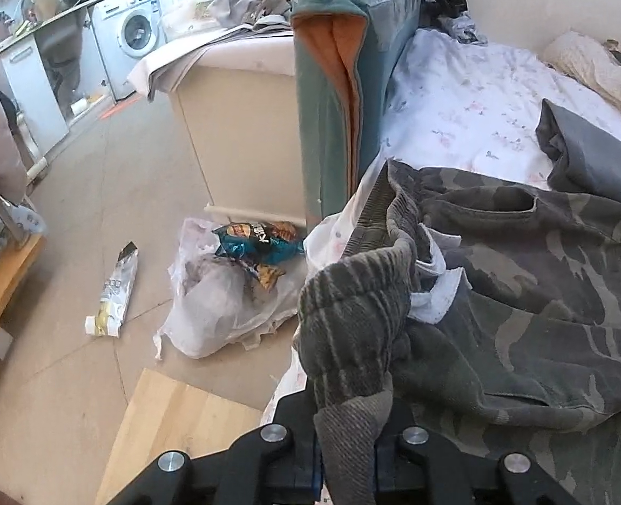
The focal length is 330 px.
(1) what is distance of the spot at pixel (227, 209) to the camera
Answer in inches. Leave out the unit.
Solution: 33.0
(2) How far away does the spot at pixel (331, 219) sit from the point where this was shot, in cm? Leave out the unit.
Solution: 36.4
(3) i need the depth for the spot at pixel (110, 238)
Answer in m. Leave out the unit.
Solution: 1.021
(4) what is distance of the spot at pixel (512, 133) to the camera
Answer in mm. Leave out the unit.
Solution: 435
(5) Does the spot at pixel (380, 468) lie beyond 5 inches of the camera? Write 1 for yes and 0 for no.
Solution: 0
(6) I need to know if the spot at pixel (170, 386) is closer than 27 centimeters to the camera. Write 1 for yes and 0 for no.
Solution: 0
